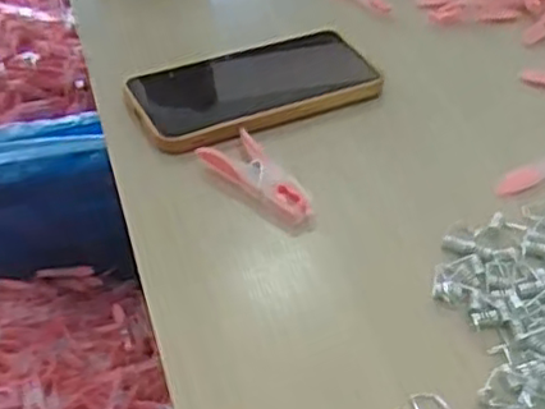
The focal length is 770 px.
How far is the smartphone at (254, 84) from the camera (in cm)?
50.5
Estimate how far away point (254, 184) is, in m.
0.436
